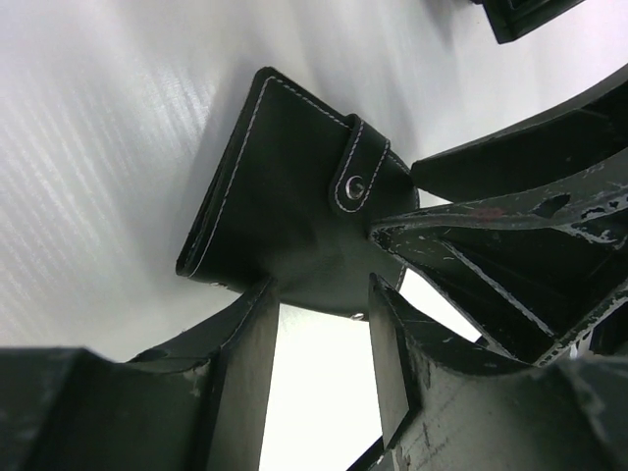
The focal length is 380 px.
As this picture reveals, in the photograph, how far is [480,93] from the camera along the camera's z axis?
0.226 metres

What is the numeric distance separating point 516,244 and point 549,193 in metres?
0.022

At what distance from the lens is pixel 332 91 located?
0.164 metres

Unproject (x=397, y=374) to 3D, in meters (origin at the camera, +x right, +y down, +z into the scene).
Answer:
(0.019, 0.033, 0.092)

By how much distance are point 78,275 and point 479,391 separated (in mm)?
121

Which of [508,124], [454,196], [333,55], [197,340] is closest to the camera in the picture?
[197,340]

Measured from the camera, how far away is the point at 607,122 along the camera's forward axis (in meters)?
0.129

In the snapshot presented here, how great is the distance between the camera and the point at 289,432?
188 millimetres

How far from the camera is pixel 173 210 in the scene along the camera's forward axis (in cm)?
13.4

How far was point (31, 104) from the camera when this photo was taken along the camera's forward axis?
0.346ft

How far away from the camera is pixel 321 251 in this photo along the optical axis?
161 mm

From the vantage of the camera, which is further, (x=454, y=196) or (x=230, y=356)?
(x=454, y=196)

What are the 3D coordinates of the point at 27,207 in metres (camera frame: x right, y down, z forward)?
(-0.084, -0.008, 0.109)

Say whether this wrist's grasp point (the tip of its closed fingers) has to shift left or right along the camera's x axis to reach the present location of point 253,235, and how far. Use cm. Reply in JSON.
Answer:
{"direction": "left", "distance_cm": 2.5}

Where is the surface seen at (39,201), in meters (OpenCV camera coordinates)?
(-0.082, -0.010, 0.111)

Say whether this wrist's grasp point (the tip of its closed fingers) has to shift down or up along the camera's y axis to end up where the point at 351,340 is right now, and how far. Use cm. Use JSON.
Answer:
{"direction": "down", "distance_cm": 3.6}

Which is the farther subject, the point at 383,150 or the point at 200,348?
the point at 383,150

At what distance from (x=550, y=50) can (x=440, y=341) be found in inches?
10.65

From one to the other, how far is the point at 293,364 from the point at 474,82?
185 millimetres

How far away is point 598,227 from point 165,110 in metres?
0.133

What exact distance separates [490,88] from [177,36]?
18.5 cm

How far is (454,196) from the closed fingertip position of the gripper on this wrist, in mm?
82

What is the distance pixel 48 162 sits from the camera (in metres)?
0.110

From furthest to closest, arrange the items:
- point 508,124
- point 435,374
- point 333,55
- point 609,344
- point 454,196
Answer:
1. point 508,124
2. point 454,196
3. point 333,55
4. point 609,344
5. point 435,374

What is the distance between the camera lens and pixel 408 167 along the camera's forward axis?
7.53 inches

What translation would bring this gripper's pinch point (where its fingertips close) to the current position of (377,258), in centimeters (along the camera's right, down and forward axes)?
(2.7, -0.9, 3.2)

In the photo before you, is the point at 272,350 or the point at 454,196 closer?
the point at 272,350
